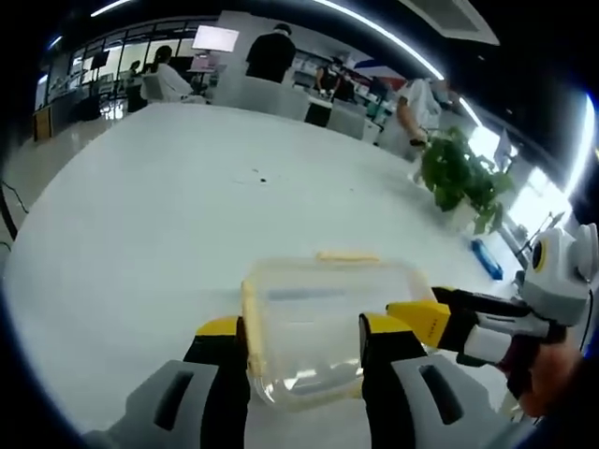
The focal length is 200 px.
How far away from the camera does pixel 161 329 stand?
121 mm

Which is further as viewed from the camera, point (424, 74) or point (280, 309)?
point (424, 74)

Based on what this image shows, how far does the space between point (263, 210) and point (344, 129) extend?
1.84 m

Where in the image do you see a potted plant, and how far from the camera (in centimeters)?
(459,178), 42.6 centimeters

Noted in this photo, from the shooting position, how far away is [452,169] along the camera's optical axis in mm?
441

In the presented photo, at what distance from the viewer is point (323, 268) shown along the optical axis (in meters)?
0.21

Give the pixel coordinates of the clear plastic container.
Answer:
(328, 292)

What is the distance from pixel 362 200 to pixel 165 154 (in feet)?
1.43

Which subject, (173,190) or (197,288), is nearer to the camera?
(197,288)

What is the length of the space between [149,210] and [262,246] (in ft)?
0.55

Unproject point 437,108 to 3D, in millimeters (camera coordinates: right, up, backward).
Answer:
(961, 838, -1021)

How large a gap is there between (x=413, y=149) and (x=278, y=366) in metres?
1.40

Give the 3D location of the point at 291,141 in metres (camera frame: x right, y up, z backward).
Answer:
(-0.042, 0.249, -0.564)

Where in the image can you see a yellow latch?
(346, 254)

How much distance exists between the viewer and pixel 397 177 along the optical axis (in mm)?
700

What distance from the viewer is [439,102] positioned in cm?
98.6

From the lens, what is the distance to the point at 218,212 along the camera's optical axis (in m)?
0.25

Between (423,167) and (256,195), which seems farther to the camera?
(423,167)

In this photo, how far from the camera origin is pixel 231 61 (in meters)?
2.69

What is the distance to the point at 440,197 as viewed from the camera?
0.50 m

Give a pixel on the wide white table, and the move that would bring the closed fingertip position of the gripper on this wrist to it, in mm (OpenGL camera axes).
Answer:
[140,234], offset (-196, 38, -53)
